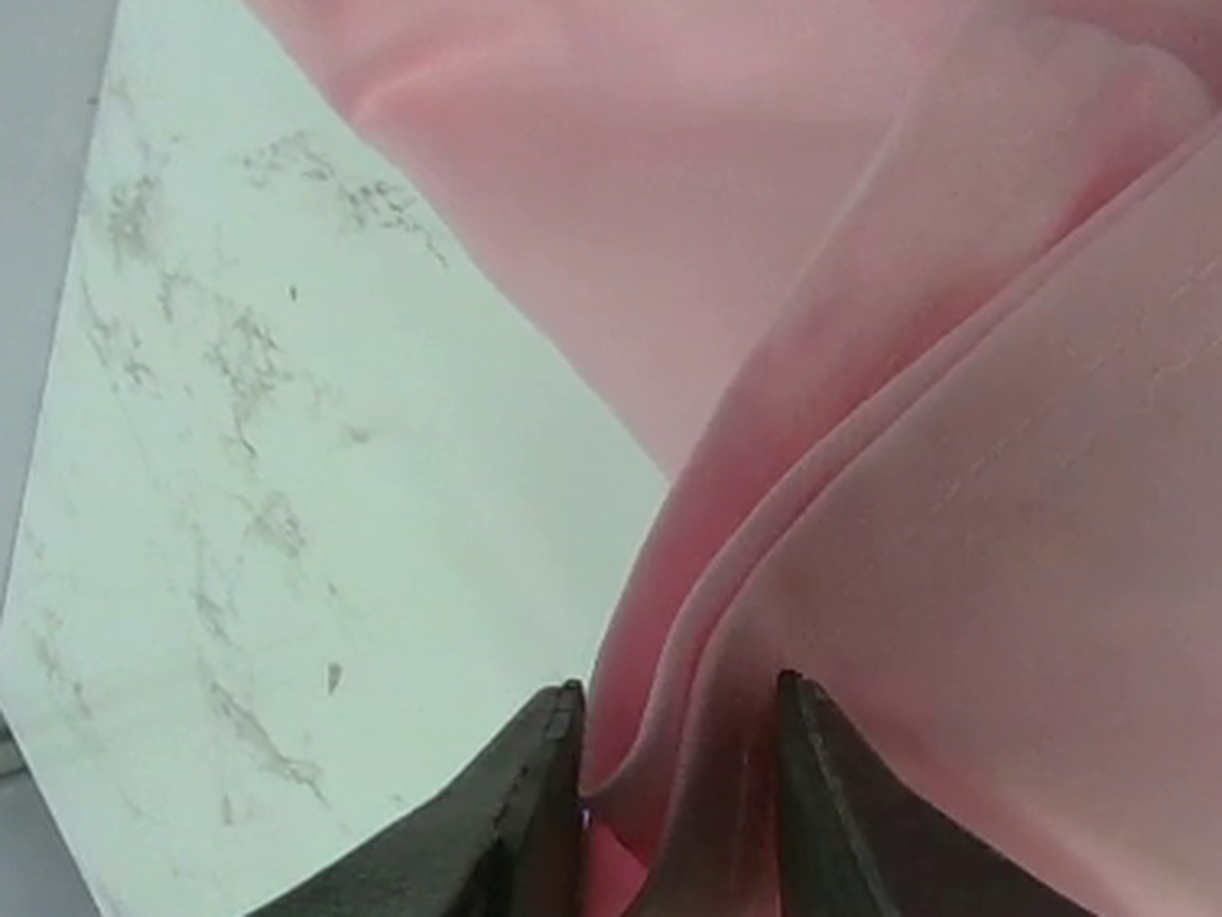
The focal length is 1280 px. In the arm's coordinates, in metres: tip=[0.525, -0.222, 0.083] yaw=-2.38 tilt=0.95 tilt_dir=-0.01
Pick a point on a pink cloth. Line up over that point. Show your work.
Pink cloth: at (1168, 167)
Where the gripper would land: (676, 706)
Error right in the picture ≈ 0.035 m
Error up in the picture ≈ 0.060 m
Picture right, in the arm's axes = (cos(yaw), sin(yaw)) = (cos(-2.38), sin(-2.38)) = (-0.724, -0.690)
Picture up, in the arm's axes = (-sin(yaw), cos(yaw)) = (0.690, -0.724)
Move = error right · picture right + error up · picture up = 0.035 · (-0.724, -0.690) + 0.060 · (0.690, -0.724) = (0.016, -0.068) m
New position = tip + move = (0.525, -0.222) + (0.016, -0.068) = (0.541, -0.290) m
Length of the move = √(0.016² + (-0.068)²) = 0.070 m
Already lined up (within 0.02 m)? 0.070 ≥ 0.02, so no
